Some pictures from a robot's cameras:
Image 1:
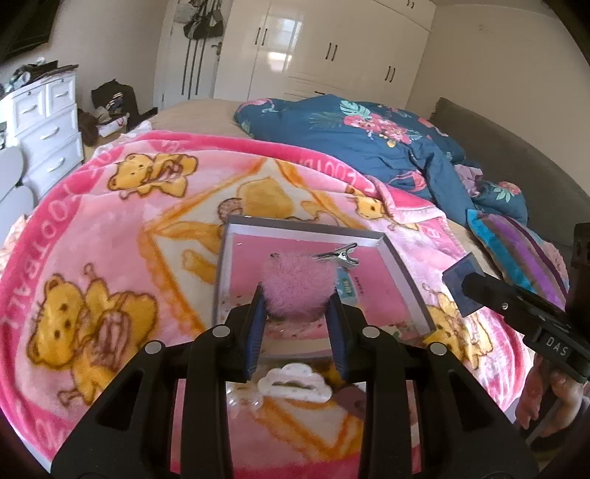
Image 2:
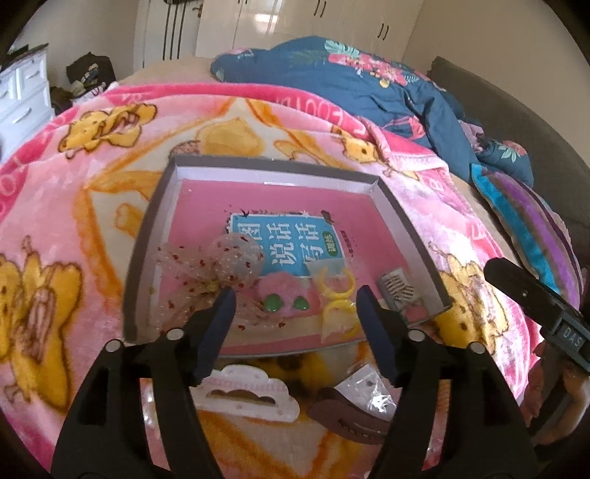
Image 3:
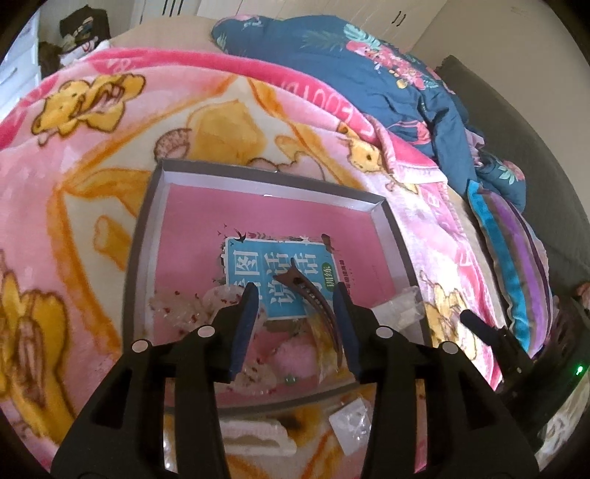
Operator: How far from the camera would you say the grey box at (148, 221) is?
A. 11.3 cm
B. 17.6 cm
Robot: B.
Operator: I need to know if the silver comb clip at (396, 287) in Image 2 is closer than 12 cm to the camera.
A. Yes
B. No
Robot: B.
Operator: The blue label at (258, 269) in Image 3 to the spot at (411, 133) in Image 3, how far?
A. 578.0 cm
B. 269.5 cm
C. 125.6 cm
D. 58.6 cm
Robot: D.
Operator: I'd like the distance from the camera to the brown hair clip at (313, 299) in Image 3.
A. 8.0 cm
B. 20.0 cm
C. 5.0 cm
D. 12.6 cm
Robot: B.
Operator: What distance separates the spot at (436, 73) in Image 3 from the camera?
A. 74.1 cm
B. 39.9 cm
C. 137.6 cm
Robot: C.
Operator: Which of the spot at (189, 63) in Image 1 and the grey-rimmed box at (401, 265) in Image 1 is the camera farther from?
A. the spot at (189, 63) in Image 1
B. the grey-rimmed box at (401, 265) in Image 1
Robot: A.
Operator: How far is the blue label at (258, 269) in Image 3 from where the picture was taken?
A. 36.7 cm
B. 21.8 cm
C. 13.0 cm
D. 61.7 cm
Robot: B.
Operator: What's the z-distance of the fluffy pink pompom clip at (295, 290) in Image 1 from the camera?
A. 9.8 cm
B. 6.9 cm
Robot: A.
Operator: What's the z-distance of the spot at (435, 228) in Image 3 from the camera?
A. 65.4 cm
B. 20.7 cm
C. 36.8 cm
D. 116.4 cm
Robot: C.
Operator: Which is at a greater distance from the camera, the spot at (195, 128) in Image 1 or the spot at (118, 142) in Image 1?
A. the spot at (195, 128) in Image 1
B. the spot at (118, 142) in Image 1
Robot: A.
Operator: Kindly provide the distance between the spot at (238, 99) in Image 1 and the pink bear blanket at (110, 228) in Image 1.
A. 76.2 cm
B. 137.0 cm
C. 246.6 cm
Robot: C.
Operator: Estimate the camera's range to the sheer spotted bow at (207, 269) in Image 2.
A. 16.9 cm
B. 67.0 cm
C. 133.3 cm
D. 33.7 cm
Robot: A.
